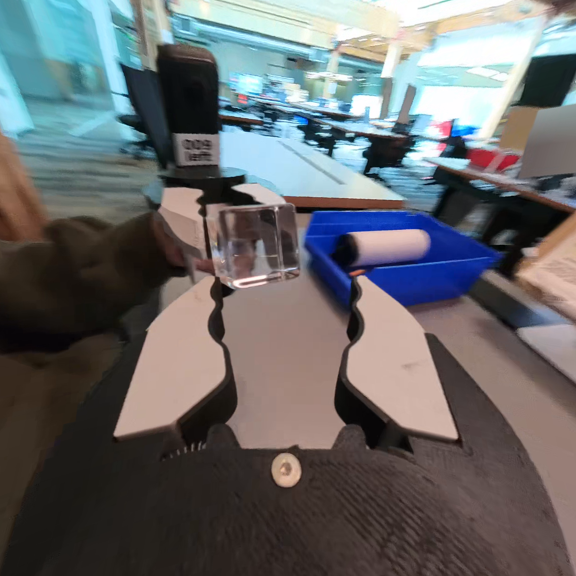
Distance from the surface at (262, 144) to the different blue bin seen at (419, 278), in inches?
About 52.6 in.
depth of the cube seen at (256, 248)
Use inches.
About 4.9 in.
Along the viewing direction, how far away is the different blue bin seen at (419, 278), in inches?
About 16.3 in.
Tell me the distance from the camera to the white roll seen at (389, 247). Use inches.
About 21.0 in.
